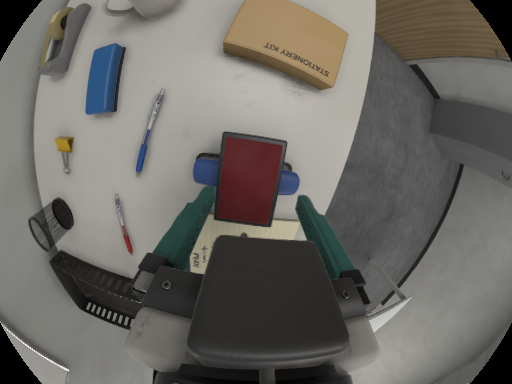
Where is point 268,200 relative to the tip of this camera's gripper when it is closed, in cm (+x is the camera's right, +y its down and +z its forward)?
(1.5, 0.4, 3.6)

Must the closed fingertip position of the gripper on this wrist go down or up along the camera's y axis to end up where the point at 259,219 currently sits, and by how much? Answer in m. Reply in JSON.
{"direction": "down", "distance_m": 0.028}

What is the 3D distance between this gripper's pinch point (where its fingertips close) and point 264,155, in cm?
5.2

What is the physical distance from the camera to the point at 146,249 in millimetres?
291

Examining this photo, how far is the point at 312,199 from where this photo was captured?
1.004ft

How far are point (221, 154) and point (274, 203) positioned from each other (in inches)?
3.35

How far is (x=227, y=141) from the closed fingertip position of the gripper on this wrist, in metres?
0.07

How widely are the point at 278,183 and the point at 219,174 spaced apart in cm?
6.9

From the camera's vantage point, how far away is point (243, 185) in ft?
0.65

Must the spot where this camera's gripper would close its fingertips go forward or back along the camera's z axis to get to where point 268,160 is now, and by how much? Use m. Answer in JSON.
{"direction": "forward", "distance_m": 0.023}

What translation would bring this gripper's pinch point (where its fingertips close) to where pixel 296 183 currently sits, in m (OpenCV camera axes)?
(0.053, -0.017, 0.054)

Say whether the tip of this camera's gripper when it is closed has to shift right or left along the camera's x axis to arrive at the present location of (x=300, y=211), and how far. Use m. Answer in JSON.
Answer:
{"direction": "right", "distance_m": 0.040}

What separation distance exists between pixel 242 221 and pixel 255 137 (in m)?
0.10

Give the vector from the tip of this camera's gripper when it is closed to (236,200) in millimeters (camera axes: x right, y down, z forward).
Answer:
(-23, 4, 35)

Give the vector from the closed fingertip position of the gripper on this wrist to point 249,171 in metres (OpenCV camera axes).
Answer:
(-0.007, -0.029, 0.025)

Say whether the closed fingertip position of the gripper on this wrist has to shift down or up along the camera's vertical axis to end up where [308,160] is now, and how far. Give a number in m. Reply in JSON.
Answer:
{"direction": "up", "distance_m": 0.058}

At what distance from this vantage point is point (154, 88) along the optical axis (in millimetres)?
190

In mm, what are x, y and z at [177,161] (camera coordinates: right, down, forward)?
(-118, -46, 240)

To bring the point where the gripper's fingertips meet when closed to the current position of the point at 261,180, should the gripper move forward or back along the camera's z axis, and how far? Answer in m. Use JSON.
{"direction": "forward", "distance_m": 0.029}

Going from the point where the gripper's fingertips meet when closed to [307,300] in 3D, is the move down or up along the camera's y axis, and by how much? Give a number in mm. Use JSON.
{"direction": "down", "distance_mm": 17}
